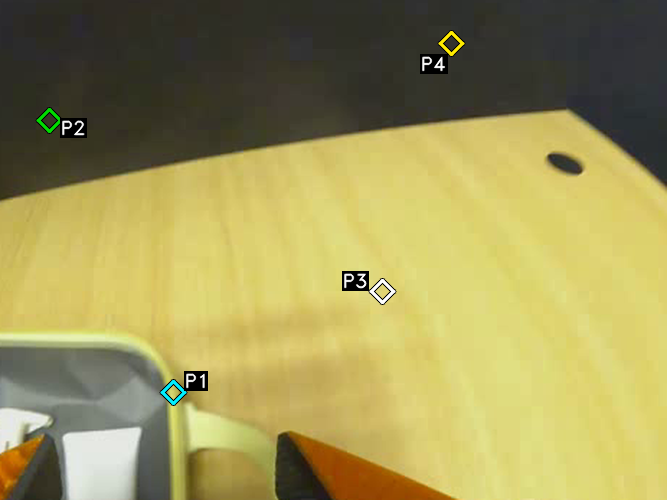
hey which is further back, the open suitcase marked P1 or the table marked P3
table
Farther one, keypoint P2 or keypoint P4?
keypoint P4
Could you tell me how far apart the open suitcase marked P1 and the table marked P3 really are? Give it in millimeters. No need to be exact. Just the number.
224
